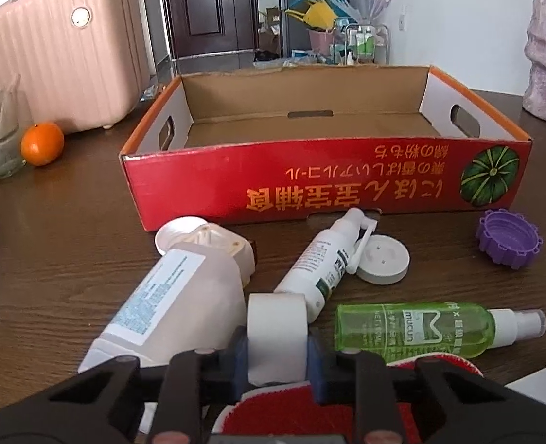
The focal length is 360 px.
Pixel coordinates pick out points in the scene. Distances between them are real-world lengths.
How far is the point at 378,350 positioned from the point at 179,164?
6.89 inches

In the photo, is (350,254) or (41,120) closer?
(350,254)

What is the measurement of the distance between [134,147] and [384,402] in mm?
252

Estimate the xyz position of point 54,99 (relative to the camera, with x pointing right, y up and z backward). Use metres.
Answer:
(-0.313, 0.181, -0.433)

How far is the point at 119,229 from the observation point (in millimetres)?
293

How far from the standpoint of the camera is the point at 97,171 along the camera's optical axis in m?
0.383

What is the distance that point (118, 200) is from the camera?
329mm

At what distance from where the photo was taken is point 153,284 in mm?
153

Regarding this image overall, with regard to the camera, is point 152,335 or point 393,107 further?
point 393,107

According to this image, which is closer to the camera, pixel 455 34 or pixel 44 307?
pixel 44 307

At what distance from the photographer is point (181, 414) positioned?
66 millimetres

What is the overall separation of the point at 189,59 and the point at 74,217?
4.557m

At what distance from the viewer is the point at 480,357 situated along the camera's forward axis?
176mm

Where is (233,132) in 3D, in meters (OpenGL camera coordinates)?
(-0.048, 0.109, -0.429)

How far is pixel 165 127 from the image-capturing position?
354mm

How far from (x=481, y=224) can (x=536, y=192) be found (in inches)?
5.58

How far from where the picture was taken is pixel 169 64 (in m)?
4.104
